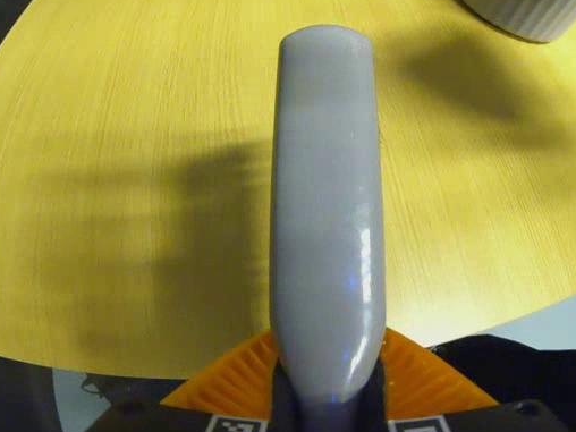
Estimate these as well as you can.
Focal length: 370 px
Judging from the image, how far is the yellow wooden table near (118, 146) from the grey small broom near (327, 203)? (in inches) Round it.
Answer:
8 in
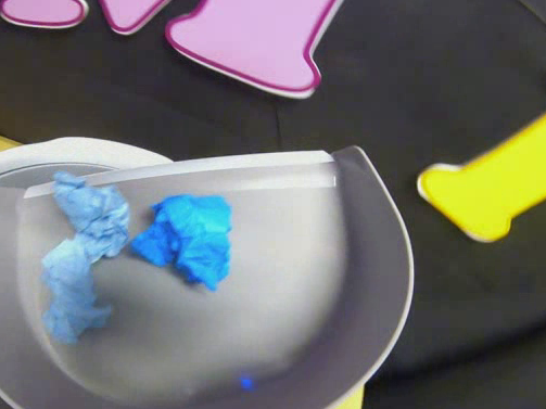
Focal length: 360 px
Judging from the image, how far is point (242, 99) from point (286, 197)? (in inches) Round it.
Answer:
8 in
